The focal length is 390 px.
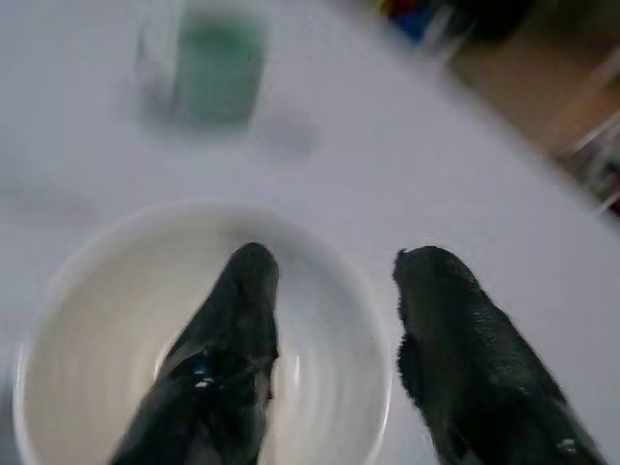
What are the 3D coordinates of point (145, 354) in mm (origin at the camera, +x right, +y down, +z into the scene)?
(-81, 62, 198)

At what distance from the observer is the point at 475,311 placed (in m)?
0.070

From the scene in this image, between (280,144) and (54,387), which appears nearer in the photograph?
(54,387)

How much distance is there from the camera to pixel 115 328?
0.610ft

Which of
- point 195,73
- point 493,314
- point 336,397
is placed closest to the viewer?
point 493,314

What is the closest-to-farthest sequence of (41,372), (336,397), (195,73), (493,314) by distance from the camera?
(493,314), (41,372), (336,397), (195,73)

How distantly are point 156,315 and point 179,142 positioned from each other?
0.186m

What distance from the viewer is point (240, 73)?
32.4 centimetres

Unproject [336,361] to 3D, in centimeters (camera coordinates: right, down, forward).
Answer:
(1.5, 7.0, 20.9)

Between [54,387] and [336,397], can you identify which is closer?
[54,387]

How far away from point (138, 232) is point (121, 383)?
71 mm

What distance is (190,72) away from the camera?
32.8cm

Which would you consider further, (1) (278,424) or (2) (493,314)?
(1) (278,424)

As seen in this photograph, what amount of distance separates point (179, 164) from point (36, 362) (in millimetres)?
203

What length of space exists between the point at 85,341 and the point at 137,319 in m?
0.025

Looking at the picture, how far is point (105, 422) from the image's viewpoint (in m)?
0.173

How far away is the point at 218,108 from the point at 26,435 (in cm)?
27.3

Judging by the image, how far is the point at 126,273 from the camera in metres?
0.187

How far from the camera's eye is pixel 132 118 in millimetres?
342

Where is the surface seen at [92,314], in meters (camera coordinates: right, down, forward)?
(-0.096, 0.037, 0.176)

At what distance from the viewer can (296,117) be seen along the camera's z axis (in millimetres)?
410

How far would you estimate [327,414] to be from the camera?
0.201 metres

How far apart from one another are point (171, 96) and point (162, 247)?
23.2 centimetres
